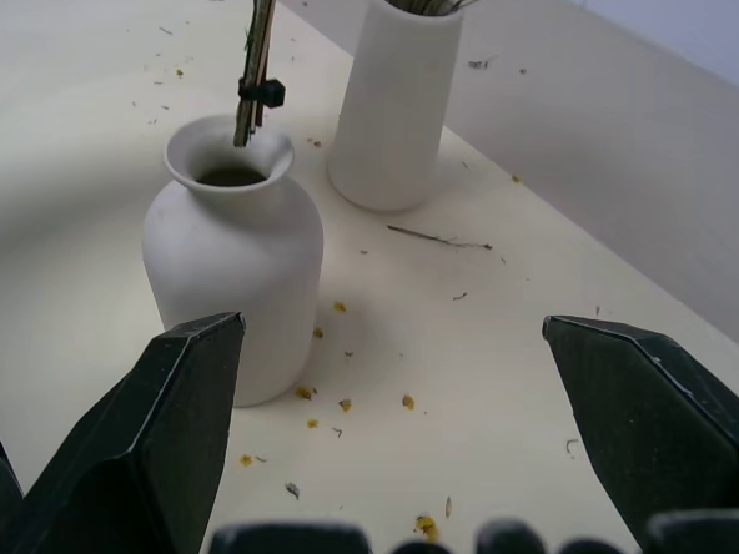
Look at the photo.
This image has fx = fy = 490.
Weighing pixel x=626, y=20 against pixel x=729, y=394 for camera distance, the nearer is pixel x=729, y=394.
From the viewpoint of this photo, pixel x=697, y=256 is 398 mm away.
Pixel x=172, y=31 and pixel x=73, y=433 are 515 mm apart.
Pixel x=172, y=31 lies at roughly 477 mm from the camera.
The z-distance from the camera to pixel x=718, y=508 is 61 mm.
The distance from the camera to pixel x=73, y=433 is 61 mm.
The camera depth at pixel x=712, y=464 is 62 mm.
Going straight from pixel x=626, y=20 to pixel x=729, y=394 covers 777 mm.
